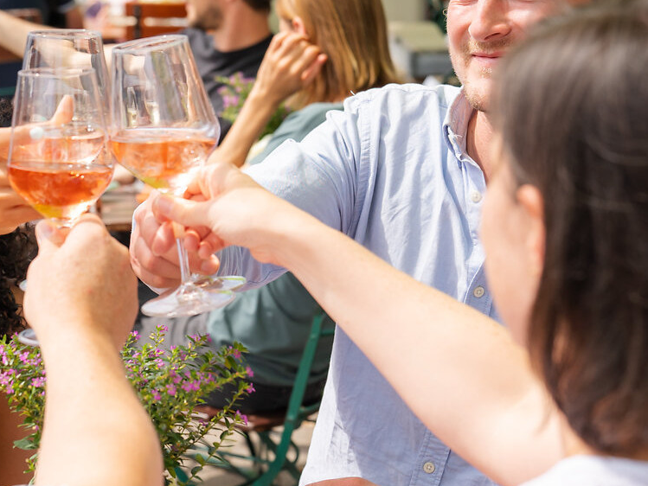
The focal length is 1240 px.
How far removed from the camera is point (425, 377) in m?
1.29

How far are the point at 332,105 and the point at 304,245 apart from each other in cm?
201

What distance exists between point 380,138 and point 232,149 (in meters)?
1.60

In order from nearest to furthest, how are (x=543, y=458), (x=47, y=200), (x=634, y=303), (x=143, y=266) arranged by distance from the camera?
(x=634, y=303)
(x=543, y=458)
(x=47, y=200)
(x=143, y=266)

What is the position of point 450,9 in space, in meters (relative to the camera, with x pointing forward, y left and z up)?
(2.07, -0.20, 0.38)

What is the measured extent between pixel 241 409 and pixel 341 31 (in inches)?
53.8

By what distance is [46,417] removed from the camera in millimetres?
1132

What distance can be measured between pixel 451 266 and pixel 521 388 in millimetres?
745

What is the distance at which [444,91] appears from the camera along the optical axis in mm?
2131

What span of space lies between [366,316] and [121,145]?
46 centimetres

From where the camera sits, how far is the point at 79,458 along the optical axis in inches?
42.2

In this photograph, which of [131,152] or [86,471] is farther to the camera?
[131,152]

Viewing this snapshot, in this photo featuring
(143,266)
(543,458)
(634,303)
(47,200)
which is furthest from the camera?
(143,266)

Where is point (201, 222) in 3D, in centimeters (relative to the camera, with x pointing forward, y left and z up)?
(159, 16, 3)

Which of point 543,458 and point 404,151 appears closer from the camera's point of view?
point 543,458

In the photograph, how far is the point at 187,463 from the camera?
324cm

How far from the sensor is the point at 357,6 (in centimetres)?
389

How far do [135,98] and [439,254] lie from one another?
25.0 inches

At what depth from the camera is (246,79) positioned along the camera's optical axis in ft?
14.8

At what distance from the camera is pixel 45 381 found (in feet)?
4.55

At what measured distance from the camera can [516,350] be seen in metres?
1.29

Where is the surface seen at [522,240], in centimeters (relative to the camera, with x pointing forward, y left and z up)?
(107, -16, 0)
